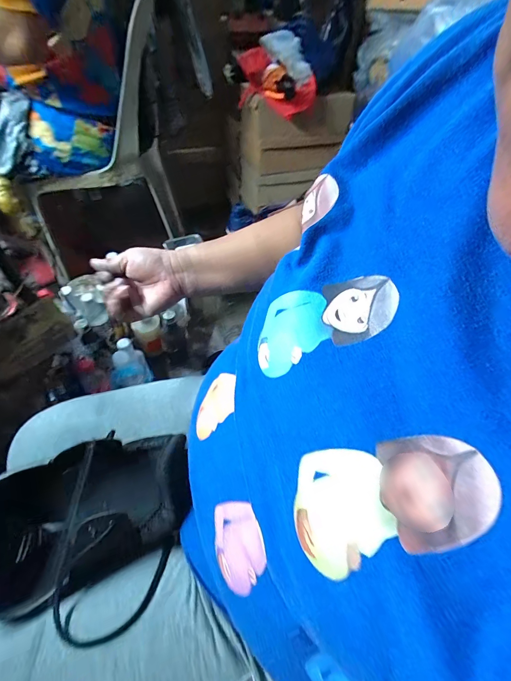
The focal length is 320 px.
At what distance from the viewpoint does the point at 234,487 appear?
0.218m

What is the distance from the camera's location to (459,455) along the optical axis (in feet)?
0.428

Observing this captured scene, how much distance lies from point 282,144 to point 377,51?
12.50 inches

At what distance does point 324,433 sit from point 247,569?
0.115 m

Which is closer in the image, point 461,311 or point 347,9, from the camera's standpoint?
point 461,311

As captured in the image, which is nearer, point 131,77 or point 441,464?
point 441,464

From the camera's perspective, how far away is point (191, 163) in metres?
1.325

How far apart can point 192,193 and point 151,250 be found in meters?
1.219

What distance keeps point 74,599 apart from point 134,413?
18.0 centimetres

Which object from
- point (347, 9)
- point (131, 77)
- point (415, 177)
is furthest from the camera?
point (347, 9)

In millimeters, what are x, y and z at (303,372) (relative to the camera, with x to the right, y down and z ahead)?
(27, 18, 178)

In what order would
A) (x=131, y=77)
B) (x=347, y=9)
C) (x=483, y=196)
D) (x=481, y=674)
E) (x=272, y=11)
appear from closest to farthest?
1. (x=481, y=674)
2. (x=483, y=196)
3. (x=131, y=77)
4. (x=347, y=9)
5. (x=272, y=11)

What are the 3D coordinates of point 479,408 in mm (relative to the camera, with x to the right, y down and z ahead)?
(92, 28, 130)

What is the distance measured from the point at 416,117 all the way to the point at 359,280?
97mm

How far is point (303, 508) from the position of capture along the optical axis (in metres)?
0.154

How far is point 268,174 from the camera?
105.1cm

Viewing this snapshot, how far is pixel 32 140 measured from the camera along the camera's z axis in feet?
2.330

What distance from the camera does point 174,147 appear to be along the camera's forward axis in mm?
1204

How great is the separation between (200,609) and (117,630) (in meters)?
0.070

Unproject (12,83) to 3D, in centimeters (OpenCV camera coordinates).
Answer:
(-51.9, -54.8, 67.6)

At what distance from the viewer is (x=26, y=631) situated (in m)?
0.271

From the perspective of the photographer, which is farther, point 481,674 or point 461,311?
point 461,311

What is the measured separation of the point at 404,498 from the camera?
132 millimetres
